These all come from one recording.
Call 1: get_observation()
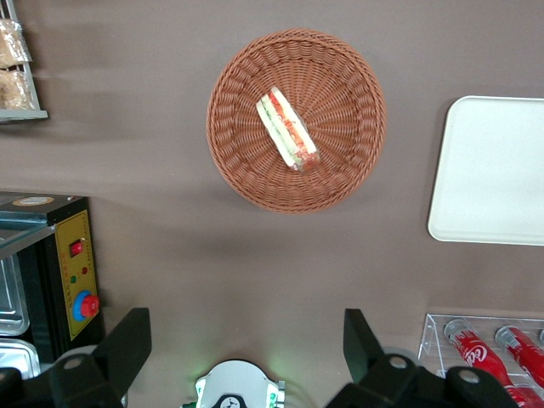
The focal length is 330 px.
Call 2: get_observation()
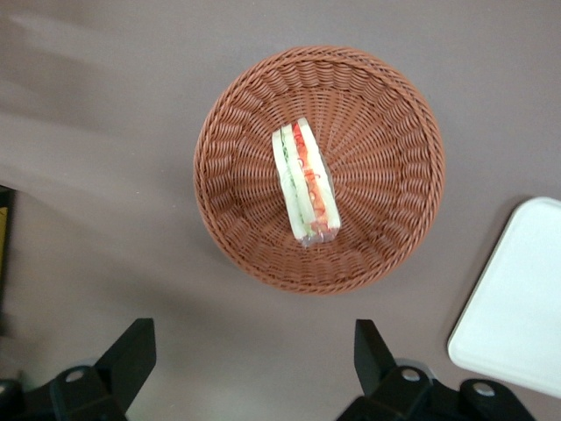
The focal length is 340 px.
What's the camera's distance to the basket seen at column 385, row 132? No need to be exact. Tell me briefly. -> The camera is 422 millimetres from the basket seen at column 385, row 132.
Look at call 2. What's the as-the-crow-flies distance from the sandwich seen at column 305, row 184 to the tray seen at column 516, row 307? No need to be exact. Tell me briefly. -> roughly 371 millimetres
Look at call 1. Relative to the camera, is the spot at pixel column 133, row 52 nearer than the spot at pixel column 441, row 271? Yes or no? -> yes
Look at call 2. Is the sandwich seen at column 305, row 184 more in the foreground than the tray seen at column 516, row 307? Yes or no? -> yes
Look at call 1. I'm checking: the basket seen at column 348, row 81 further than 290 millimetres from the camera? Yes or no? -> yes
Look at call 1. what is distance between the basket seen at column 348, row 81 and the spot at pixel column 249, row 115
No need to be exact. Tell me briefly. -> About 177 millimetres.
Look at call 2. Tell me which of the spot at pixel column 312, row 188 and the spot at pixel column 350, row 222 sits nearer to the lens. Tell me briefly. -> The spot at pixel column 312, row 188 sits closer.
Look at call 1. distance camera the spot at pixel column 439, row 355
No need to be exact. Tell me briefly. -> Maybe 694 millimetres.
